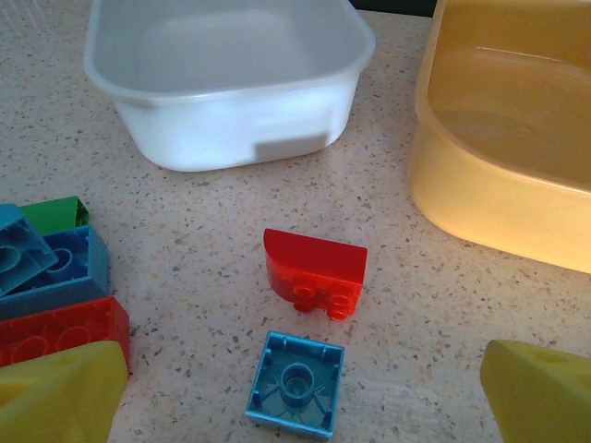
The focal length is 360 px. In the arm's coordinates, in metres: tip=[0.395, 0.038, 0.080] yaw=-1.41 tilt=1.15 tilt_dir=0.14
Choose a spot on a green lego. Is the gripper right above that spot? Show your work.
Green lego: at (54, 216)
Where the gripper would land: (297, 405)
Offset right in the image ≈ -0.128 m
Offset up in the image ≈ 0.091 m
Image right, in the arm's axes = (cos(yaw), sin(yaw)) = (cos(-1.41), sin(-1.41)) = (0.160, -0.987)
Image up, in the arm's axes = (-sin(yaw), cos(yaw)) = (0.987, 0.160)
Move = offset right × image right + offset up × image up = -0.128 × (0.160, -0.987) + 0.091 × (0.987, 0.160) = (0.069, 0.141) m
Goal = tip + move = (0.395, 0.038) + (0.069, 0.141) = (0.464, 0.179) m
Length of the move = √(0.069² + 0.141²) = 0.157 m
Lined up (within 0.02 m)? 0.157 ≥ 0.02, so no
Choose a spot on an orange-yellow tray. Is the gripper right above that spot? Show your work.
Orange-yellow tray: at (500, 170)
Where the gripper would land: (297, 405)
Offset right in the image ≈ 0.079 m
Offset up in the image ≈ 0.075 m
Image right, in the arm's axes = (cos(yaw), sin(yaw)) = (cos(-1.41), sin(-1.41)) = (0.160, -0.987)
Image up, in the arm's axes = (-sin(yaw), cos(yaw)) = (0.987, 0.160)
Move = offset right × image right + offset up × image up = 0.079 × (0.160, -0.987) + 0.075 × (0.987, 0.160) = (0.087, -0.066) m
Goal = tip + move = (0.395, 0.038) + (0.087, -0.066) = (0.482, -0.028) m
Length of the move = √(0.087² + (-0.066)²) = 0.109 m
Lined up (within 0.02 m)? 0.109 ≥ 0.02, so no
